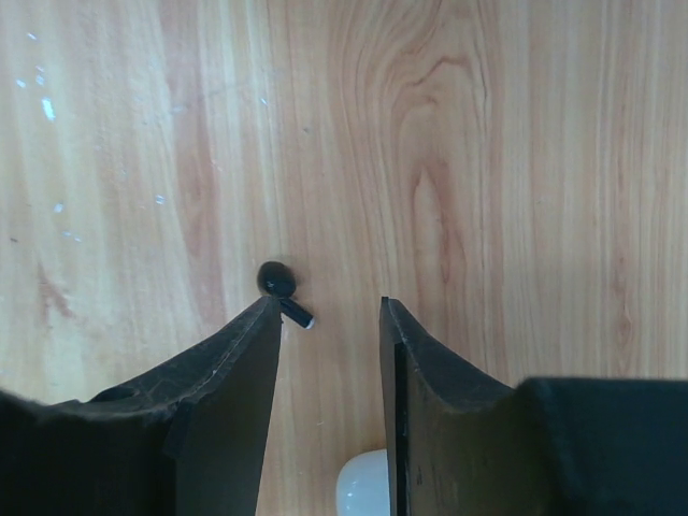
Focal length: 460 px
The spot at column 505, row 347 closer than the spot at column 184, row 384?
Nope
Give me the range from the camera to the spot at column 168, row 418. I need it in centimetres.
6.0 cm
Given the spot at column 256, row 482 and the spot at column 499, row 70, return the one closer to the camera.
The spot at column 256, row 482
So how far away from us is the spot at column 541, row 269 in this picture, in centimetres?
19.3 cm
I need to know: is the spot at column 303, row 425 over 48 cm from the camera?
Nope
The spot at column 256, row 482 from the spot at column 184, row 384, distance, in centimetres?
4.6 cm
